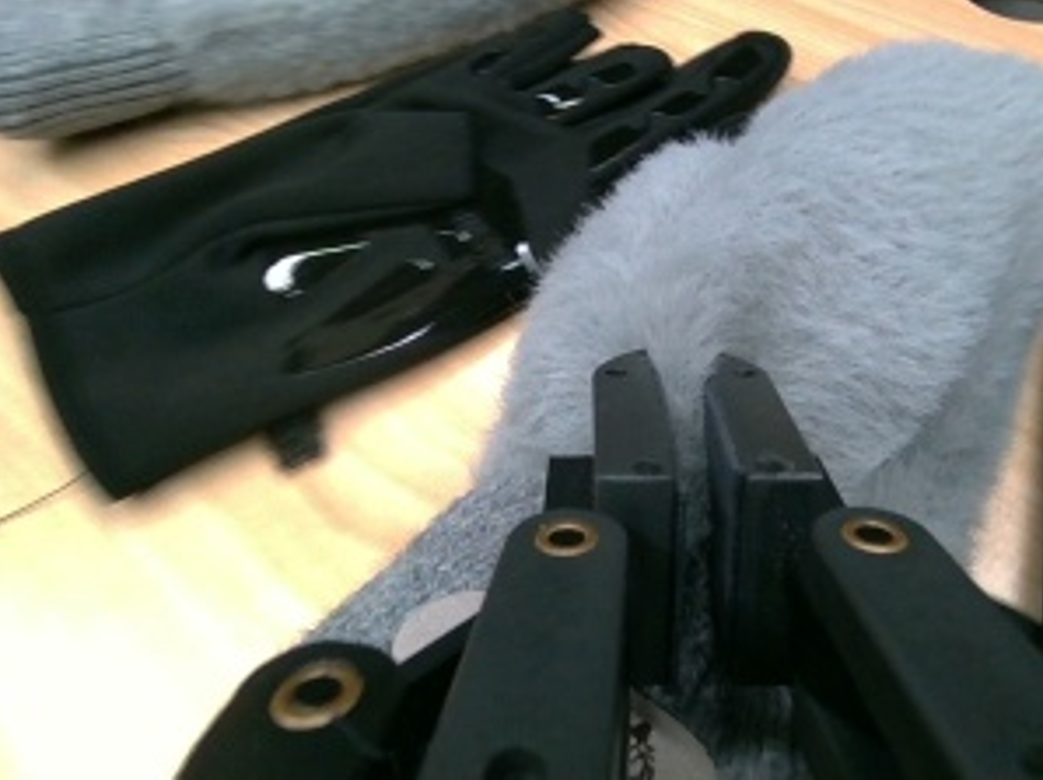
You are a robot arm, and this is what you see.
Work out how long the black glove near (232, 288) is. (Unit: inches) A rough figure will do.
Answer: Maybe 9 inches.
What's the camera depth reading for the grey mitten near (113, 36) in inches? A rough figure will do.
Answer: Maybe 9 inches.
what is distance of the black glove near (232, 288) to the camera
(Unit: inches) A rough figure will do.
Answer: 8 inches from the camera.
